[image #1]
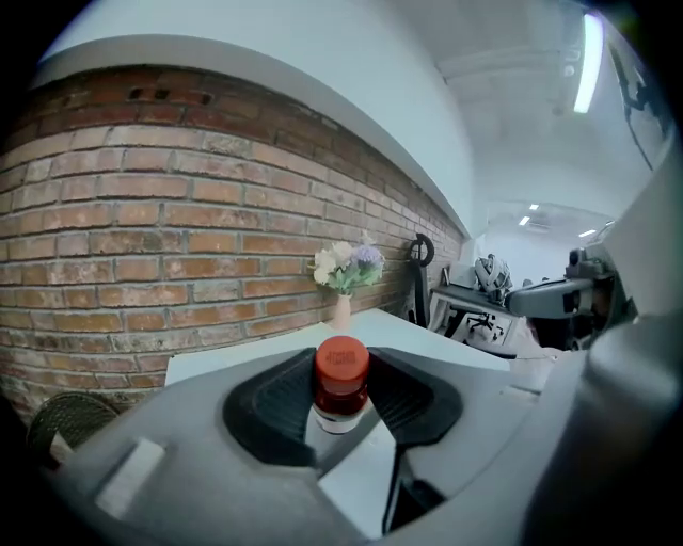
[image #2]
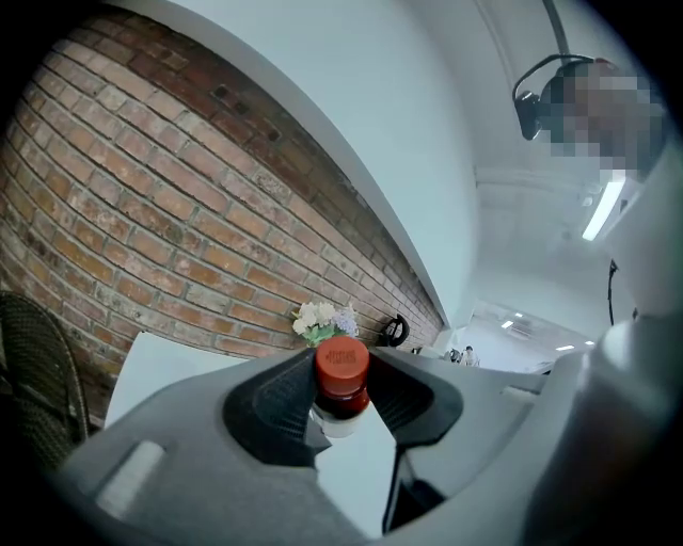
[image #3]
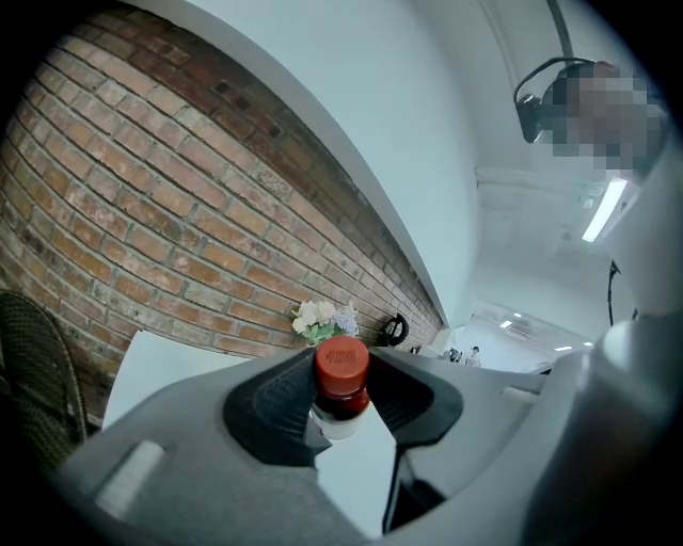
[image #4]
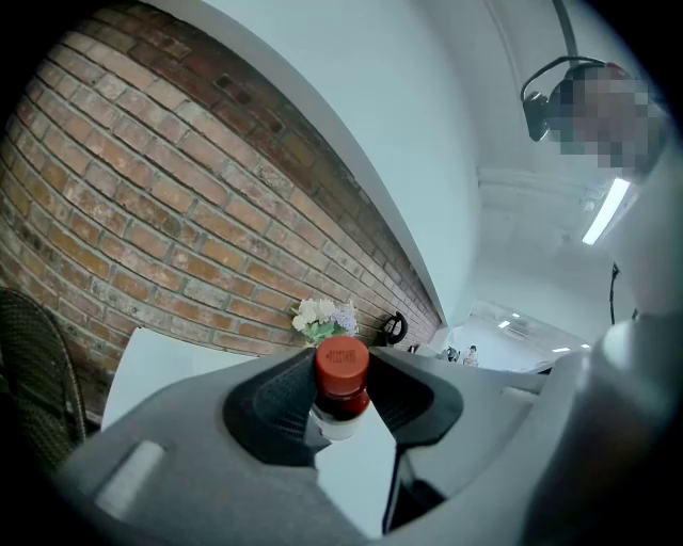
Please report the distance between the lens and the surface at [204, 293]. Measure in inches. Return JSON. {"value_in": 13.3}
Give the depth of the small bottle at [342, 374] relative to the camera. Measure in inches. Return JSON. {"value_in": 3.0}
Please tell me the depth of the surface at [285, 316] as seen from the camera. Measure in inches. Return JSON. {"value_in": 20.3}
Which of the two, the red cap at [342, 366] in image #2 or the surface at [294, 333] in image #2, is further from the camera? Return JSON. {"value": "surface at [294, 333] in image #2"}
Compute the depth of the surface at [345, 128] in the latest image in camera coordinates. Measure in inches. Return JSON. {"value_in": 11.9}
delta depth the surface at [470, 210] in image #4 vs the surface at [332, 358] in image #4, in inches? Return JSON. {"value_in": 44.8}
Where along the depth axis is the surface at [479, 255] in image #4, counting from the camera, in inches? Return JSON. {"value_in": 95.7}
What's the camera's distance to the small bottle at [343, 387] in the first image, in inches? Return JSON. {"value_in": 3.1}
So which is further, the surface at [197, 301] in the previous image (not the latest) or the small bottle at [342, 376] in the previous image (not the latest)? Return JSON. {"value": "surface at [197, 301] in the previous image (not the latest)"}
